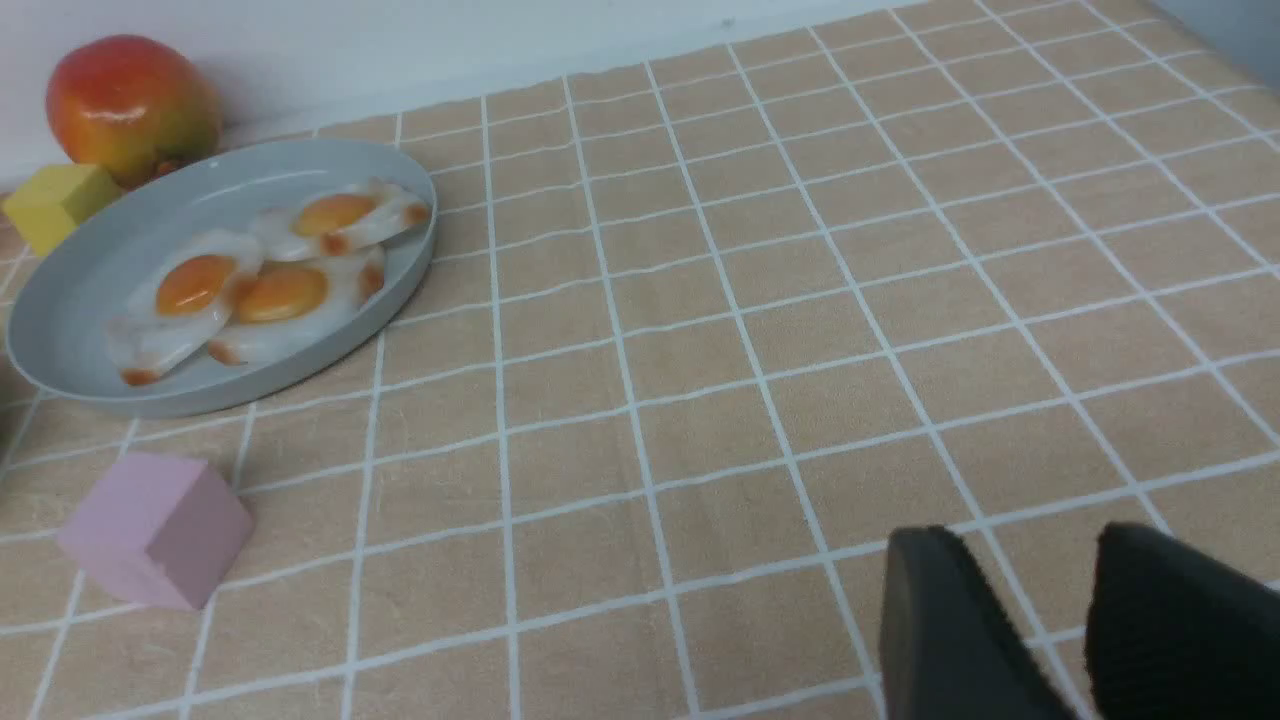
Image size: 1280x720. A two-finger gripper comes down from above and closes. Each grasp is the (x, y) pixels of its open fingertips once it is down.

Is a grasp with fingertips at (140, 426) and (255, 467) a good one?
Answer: No

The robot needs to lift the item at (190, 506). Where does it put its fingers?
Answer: [[33, 604], [304, 486]]

